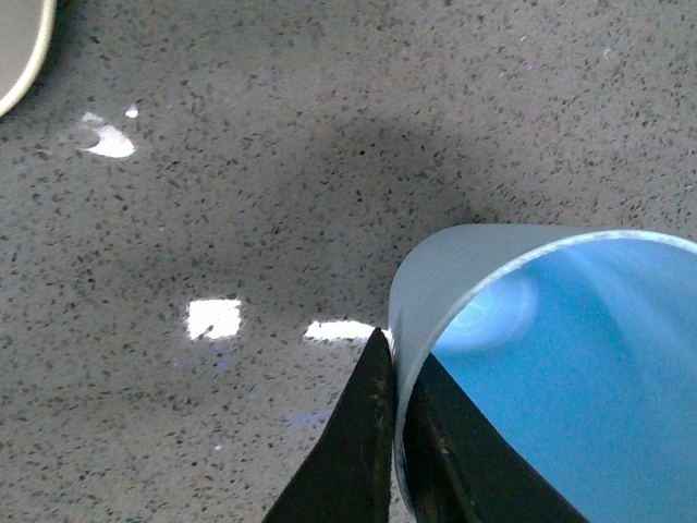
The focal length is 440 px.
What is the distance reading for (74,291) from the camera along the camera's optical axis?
0.159 meters

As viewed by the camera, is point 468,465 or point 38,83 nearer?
point 468,465

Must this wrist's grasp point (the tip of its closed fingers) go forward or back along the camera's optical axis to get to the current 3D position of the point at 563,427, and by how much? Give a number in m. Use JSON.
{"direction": "forward", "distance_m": 0.024}

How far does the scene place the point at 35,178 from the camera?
152mm

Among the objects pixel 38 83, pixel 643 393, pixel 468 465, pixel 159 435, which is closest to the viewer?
pixel 468 465

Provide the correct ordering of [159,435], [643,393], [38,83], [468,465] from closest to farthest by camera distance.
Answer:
1. [468,465]
2. [643,393]
3. [38,83]
4. [159,435]

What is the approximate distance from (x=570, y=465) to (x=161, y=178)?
0.527ft

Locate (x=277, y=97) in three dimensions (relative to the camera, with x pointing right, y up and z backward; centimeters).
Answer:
(-2.6, 6.4, -16.2)

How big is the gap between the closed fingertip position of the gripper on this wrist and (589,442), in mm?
65

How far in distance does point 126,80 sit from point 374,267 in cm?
11.4

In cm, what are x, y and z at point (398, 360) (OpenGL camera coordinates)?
(1.0, -1.9, -8.9)

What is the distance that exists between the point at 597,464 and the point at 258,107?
15.6 centimetres

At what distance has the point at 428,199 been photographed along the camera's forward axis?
0.578 ft

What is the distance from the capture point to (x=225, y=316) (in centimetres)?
17.0

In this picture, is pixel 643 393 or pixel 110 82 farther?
pixel 110 82

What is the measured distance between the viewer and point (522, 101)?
0.581ft

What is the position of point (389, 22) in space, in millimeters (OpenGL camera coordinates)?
(16, 94, -165)

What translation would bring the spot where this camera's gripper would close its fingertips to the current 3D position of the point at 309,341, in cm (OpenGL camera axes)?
(-2.6, -1.1, -7.5)

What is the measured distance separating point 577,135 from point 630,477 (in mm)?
135

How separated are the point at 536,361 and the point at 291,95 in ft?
0.429

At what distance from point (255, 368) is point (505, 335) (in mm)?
99

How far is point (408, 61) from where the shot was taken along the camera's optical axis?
16.8 cm

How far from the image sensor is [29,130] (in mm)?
149

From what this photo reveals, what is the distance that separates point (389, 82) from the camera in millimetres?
168

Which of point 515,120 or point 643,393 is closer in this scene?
point 643,393

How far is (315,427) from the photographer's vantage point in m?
0.183

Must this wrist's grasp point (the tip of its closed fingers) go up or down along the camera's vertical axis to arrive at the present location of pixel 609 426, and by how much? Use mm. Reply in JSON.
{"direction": "down", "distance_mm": 25}
